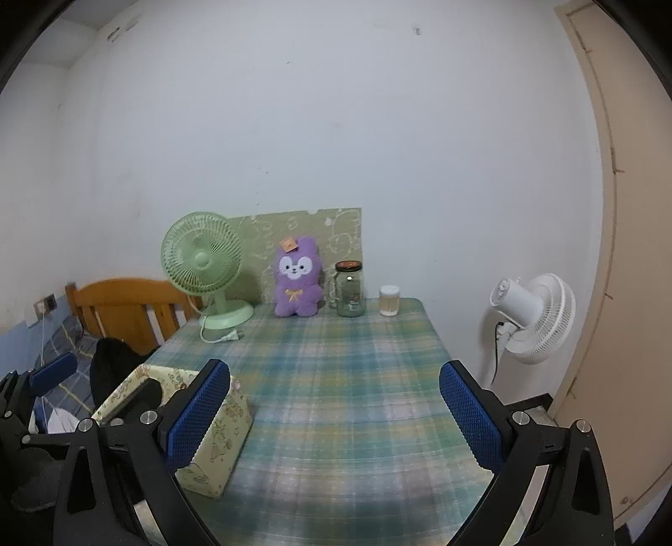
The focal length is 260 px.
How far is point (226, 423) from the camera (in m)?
0.28
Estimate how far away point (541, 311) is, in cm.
56.5
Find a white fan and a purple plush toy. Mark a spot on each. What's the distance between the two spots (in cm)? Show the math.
White fan: at (540, 311), depth ≈ 56.6 cm
Purple plush toy: at (299, 266), depth ≈ 69.6 cm
Offset across the image ≈ 69.5 cm
Depth offset = 69.6 − 56.6 = 13.0 cm
Straight-line distance = √(offset across the image² + depth offset²) = √(69.5² + 13.0²) = 70.7 cm
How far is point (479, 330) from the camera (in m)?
0.83
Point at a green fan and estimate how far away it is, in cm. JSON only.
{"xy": [201, 251], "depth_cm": 55.3}
